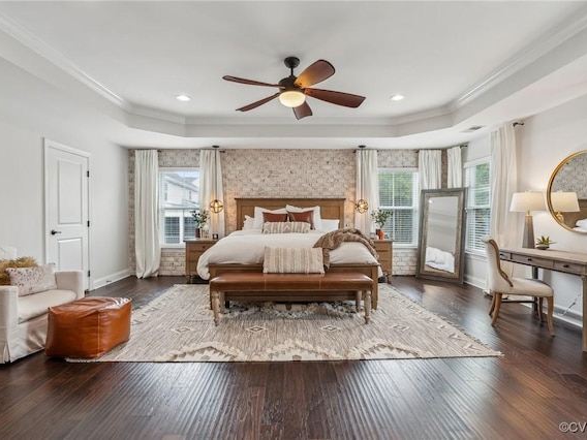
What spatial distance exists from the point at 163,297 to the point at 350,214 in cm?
378

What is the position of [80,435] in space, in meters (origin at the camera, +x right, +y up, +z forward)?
(-1.19, -1.20, 1.70)

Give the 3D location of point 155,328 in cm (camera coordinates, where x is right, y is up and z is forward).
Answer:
(-147, -116, 325)

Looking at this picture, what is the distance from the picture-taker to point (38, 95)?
3.39 meters

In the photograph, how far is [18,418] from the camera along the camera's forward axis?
183cm

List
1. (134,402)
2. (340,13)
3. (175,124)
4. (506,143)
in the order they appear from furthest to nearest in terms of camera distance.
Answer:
(175,124) → (506,143) → (340,13) → (134,402)

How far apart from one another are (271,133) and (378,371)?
415 centimetres

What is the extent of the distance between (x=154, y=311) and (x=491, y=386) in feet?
11.7

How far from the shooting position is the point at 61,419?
1.83 metres

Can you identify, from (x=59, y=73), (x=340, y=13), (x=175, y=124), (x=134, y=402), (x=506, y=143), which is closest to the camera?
(x=134, y=402)

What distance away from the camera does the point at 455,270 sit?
5.59m

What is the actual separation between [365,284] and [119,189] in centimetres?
507

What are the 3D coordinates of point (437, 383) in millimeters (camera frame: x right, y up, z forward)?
(1041, -1183, 2205)

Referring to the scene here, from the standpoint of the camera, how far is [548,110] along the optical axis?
3.89 meters

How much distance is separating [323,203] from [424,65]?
10.5ft

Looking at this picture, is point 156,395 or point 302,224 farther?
point 302,224

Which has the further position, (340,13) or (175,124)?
(175,124)

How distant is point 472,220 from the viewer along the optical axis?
5.62 m

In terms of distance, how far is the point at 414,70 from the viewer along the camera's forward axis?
351cm

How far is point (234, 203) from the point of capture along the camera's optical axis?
6.27 metres

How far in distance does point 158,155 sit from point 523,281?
6360mm

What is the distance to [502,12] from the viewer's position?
2.48 meters

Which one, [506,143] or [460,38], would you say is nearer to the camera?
[460,38]
